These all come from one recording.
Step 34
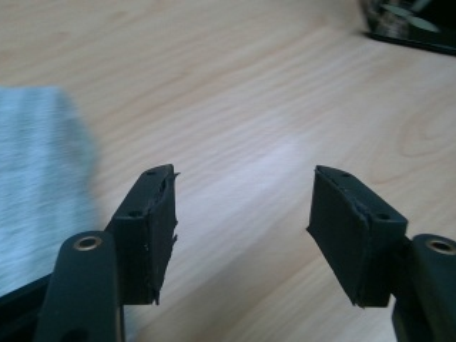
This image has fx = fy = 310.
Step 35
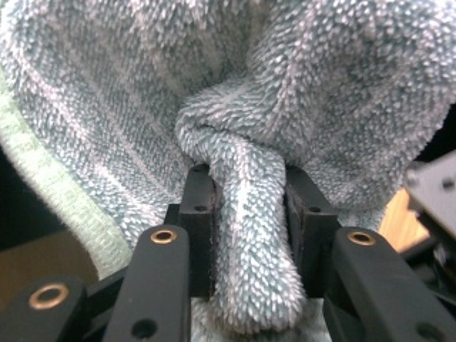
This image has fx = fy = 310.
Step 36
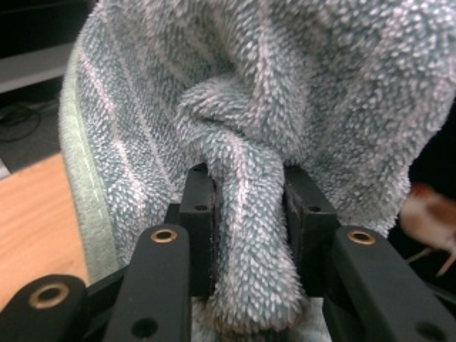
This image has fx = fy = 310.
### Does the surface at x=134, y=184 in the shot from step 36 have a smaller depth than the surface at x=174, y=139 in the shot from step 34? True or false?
True.

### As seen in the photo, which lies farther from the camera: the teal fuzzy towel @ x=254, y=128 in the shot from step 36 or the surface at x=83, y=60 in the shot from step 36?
The surface at x=83, y=60 in the shot from step 36.

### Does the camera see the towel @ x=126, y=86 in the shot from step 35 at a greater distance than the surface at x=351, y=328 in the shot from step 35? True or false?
True.

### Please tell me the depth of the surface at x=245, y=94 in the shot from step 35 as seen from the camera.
8.7 cm.

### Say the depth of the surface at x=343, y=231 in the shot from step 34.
8.1 cm.

